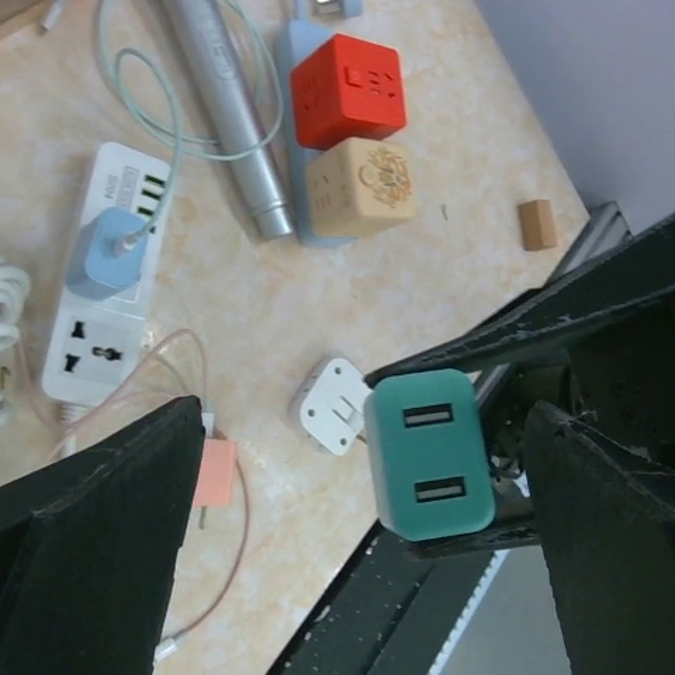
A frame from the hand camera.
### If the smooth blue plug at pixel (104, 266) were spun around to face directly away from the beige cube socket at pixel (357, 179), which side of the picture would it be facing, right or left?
left

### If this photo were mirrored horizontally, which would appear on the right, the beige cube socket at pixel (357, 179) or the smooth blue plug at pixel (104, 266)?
the smooth blue plug

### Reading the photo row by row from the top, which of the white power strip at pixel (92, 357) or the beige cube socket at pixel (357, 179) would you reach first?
the beige cube socket

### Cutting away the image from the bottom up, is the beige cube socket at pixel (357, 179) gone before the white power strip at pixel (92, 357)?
no

